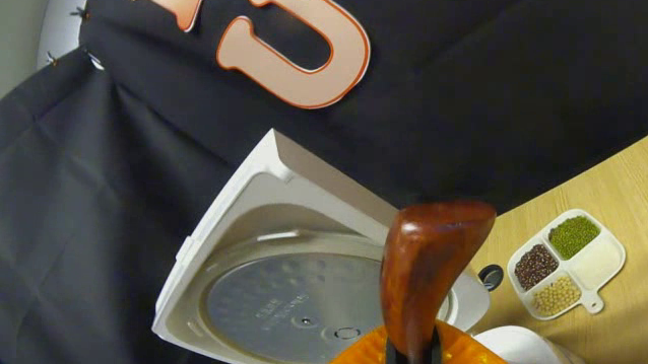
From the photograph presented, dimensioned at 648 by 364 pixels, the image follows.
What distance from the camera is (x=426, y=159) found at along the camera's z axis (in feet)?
2.17

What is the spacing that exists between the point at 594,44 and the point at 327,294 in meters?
0.54

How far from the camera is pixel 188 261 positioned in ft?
0.57

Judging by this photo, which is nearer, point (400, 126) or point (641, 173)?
point (641, 173)

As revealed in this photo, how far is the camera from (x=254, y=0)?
53.6 cm

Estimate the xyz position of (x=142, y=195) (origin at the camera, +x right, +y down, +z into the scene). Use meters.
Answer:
(-0.460, 0.038, 0.722)

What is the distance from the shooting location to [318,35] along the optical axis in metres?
0.55

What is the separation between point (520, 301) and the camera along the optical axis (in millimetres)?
385

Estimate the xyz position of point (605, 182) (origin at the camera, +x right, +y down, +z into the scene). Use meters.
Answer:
(0.437, 0.002, 0.371)

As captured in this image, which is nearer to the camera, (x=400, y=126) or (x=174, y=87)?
(x=400, y=126)

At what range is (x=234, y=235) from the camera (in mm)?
164

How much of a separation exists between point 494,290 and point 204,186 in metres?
0.73

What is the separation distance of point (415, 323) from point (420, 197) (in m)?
0.68

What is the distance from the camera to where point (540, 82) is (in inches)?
16.84

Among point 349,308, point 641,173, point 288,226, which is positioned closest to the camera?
point 288,226

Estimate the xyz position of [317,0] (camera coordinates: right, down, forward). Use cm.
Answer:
(-3.2, -35.6, 49.0)

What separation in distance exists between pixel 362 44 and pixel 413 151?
0.903 ft

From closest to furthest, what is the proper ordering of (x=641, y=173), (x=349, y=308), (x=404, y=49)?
1. (x=349, y=308)
2. (x=641, y=173)
3. (x=404, y=49)

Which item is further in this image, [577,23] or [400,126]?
[400,126]

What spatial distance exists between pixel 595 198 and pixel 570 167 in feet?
0.55

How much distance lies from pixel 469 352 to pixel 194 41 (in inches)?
32.45

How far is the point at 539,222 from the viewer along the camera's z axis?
0.46m

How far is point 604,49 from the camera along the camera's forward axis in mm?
326
